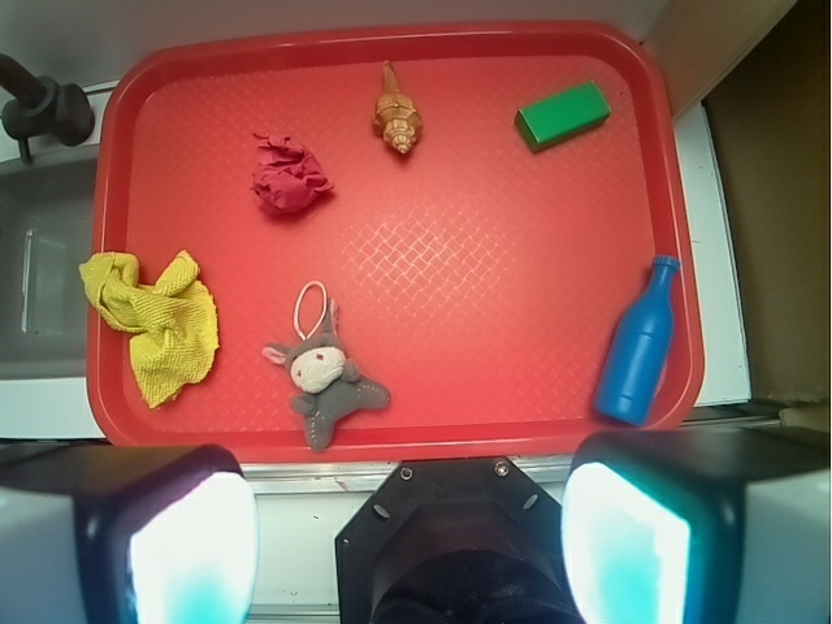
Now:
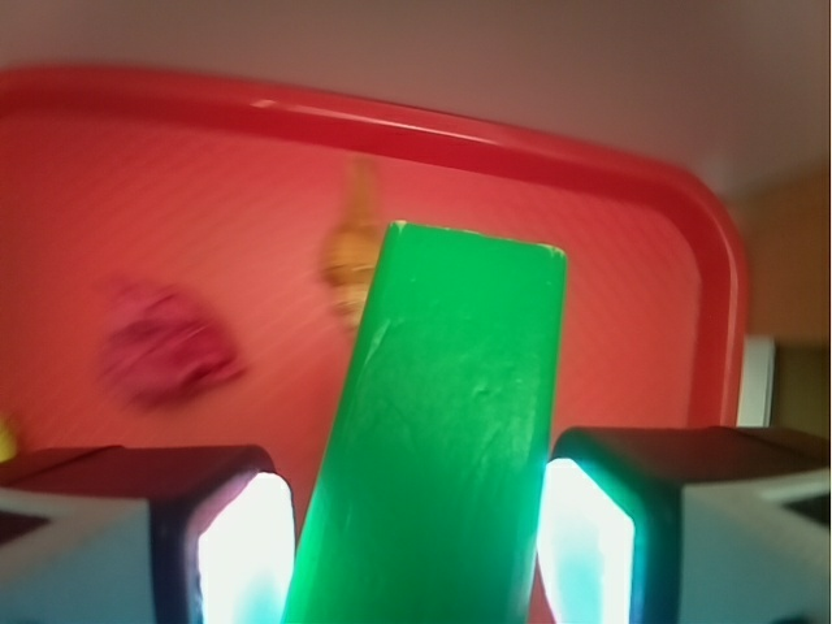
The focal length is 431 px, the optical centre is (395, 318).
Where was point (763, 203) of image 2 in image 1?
[660, 30]
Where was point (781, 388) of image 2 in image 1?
[722, 157]
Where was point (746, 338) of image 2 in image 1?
[673, 119]
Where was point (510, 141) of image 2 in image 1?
[476, 28]
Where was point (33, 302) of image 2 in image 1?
[207, 171]
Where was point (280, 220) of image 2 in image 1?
[344, 101]
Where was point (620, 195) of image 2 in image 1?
[559, 49]
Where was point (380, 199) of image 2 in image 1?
[402, 79]
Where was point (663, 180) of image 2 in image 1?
[584, 31]
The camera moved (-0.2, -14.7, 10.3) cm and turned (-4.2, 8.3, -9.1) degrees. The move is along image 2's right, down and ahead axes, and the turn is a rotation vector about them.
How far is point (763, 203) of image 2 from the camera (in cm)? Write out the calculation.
In image 1: (660, 30)
Lens distortion: too large to triangulate
Depth ≈ 20.4 cm
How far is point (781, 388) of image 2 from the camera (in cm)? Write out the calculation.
In image 1: (722, 157)
Lens distortion: too large to triangulate
Depth ≈ 22.5 cm
